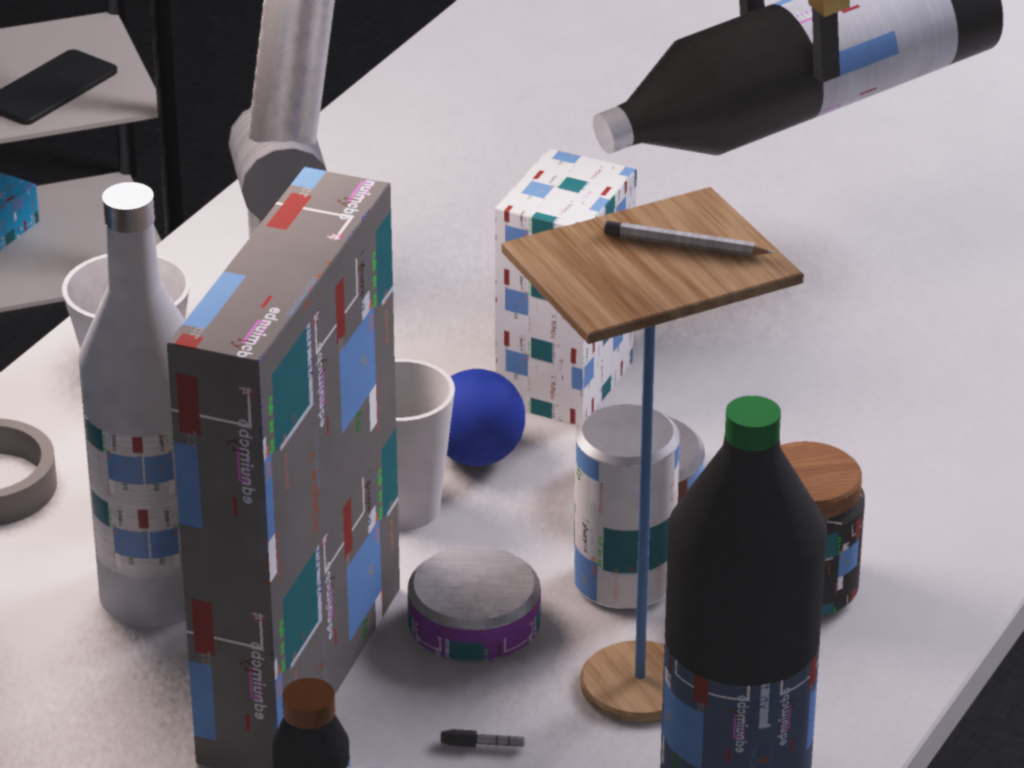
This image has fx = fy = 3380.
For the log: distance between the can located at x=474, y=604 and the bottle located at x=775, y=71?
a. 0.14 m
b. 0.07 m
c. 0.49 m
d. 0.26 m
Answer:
c.
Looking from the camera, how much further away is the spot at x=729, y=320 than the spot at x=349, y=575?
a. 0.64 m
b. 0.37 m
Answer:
b.
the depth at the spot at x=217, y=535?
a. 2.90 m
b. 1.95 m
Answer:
b.
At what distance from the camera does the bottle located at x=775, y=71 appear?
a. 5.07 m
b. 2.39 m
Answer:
b.
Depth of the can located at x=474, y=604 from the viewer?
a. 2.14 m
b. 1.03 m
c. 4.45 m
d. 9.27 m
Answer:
a.
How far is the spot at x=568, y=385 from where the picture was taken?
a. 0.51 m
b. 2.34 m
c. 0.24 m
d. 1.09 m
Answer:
b.
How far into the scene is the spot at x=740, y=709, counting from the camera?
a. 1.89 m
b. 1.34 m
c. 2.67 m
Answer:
a.
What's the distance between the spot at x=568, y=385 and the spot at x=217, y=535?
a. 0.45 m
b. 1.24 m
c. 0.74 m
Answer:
a.
